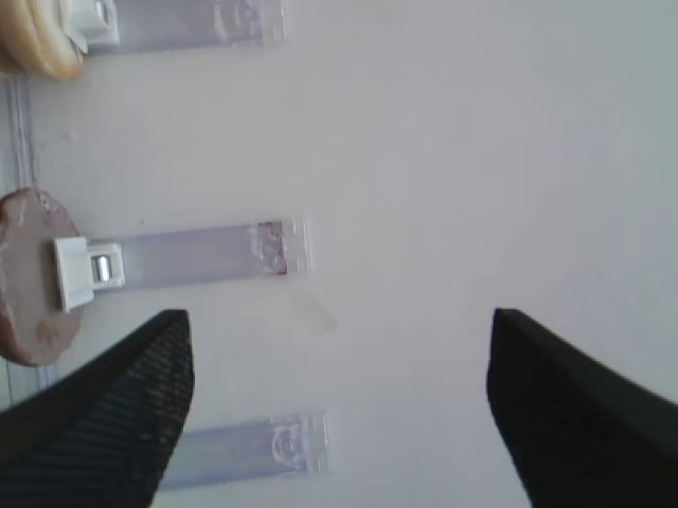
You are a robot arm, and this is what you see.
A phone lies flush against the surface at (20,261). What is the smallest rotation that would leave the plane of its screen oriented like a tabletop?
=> 90°
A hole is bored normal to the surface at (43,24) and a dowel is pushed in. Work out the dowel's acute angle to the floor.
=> 2°
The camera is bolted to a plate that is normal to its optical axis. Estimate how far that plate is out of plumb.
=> 86°
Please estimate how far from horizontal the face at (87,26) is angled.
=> 89°
